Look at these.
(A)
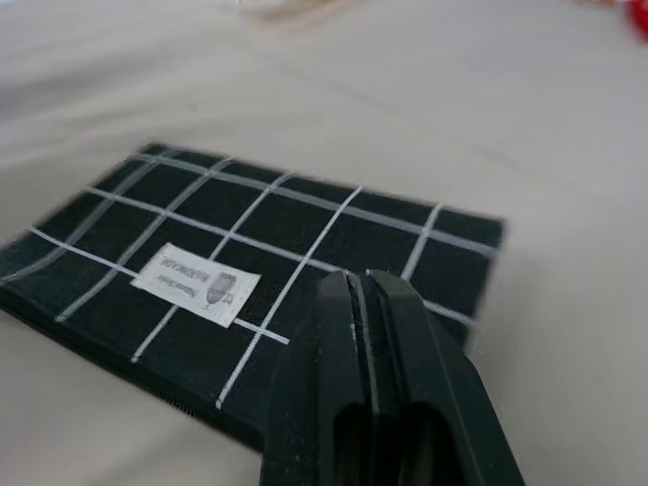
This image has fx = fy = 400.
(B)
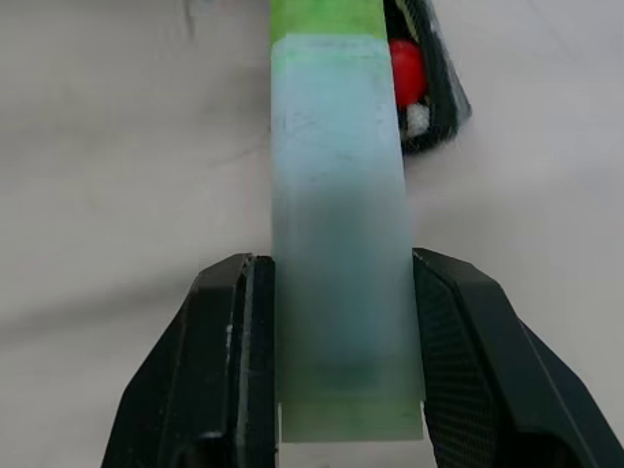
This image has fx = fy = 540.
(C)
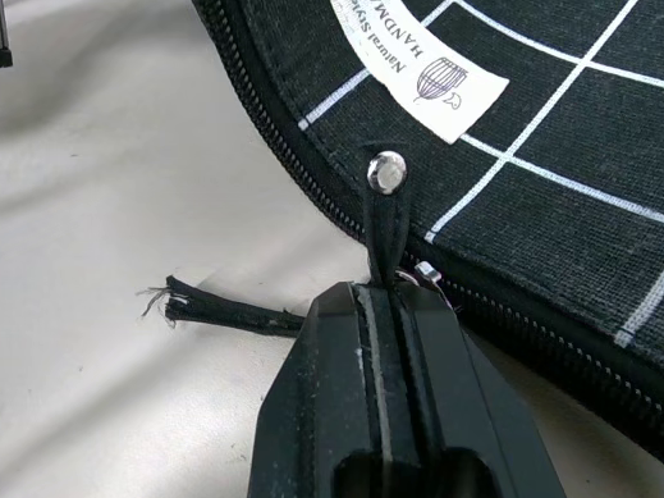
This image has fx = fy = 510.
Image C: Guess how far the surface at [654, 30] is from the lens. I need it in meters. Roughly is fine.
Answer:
It's 0.11m away.
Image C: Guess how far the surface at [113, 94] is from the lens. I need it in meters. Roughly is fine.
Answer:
The depth is 0.16m.
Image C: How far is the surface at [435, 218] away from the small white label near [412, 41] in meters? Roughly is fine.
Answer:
Roughly 0.05m in a straight line.
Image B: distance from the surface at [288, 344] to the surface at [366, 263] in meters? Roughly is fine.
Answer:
The distance is about 0.02m.
